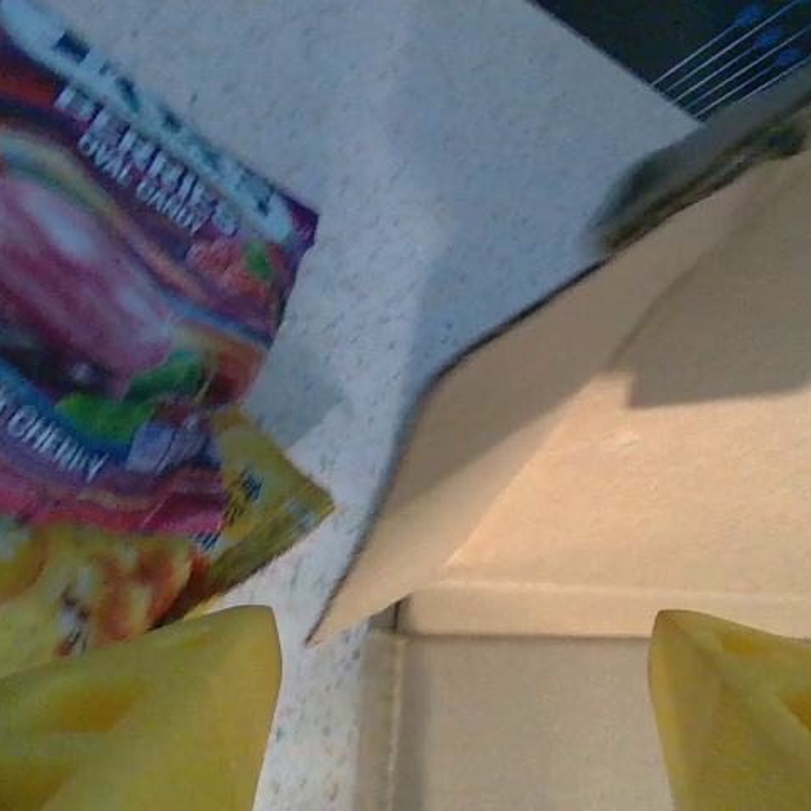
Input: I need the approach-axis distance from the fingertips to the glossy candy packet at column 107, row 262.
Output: About 9 cm.
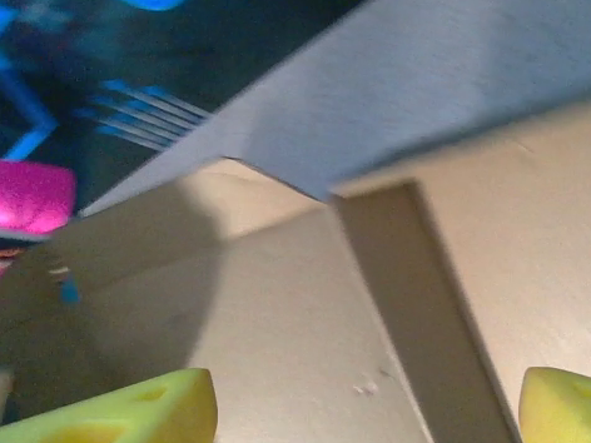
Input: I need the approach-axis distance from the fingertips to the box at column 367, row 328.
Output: About 14 cm.
